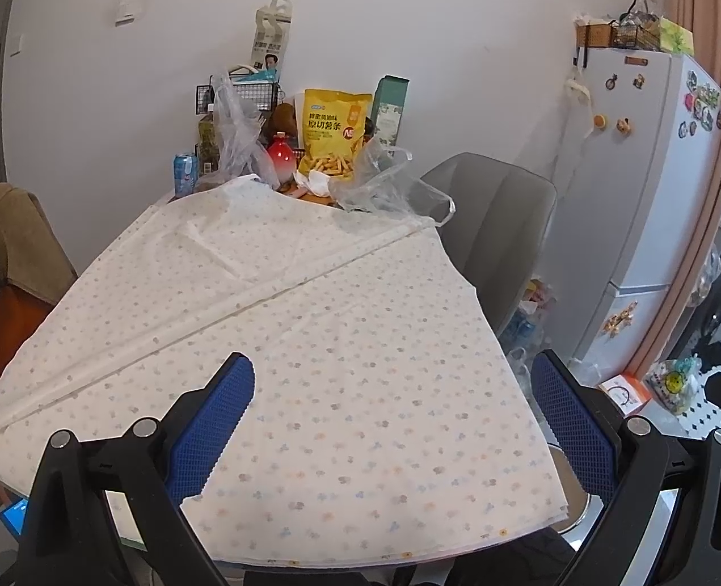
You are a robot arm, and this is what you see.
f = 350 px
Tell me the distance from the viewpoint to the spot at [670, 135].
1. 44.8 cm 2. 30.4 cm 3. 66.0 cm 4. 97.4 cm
3. 66.0 cm
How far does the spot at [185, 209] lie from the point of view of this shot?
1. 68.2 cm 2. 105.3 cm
1. 68.2 cm
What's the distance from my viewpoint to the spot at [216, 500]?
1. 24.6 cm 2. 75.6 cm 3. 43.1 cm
1. 24.6 cm
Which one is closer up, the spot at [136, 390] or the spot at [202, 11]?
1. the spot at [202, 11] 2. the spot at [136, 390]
2. the spot at [136, 390]
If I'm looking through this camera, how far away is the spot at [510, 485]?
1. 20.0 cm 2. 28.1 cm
2. 28.1 cm
